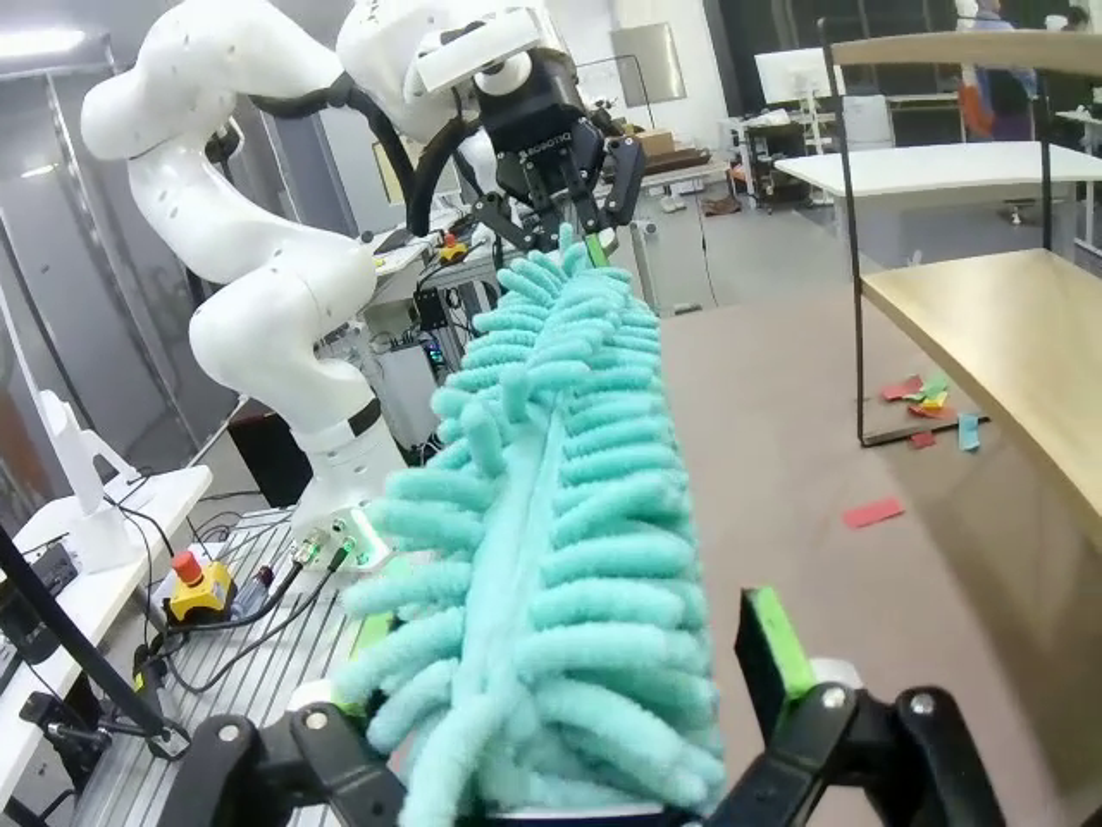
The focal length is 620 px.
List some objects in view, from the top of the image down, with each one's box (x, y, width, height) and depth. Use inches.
1. white computer monitor: [756, 48, 89, 55], 175.5 in
2. cardboard box: [635, 129, 40, 30], 80.0 in
3. white desk: [777, 141, 325, 117], 50.5 in
4. white desk: [642, 162, 88, 31], 71.8 in
5. white desk: [368, 229, 62, 54], 84.5 in
6. white desk: [368, 246, 147, 61], 92.6 in
7. wooden shelf: [863, 250, 239, 293], 12.1 in
8. green paper scrap: [921, 374, 28, 26], 21.6 in
9. red paper scrap: [882, 376, 43, 25], 22.2 in
10. green paper scrap: [957, 414, 23, 39], 19.2 in
11. white desk: [0, 465, 212, 340], 26.6 in
12. red paper scrap: [842, 498, 62, 31], 17.3 in

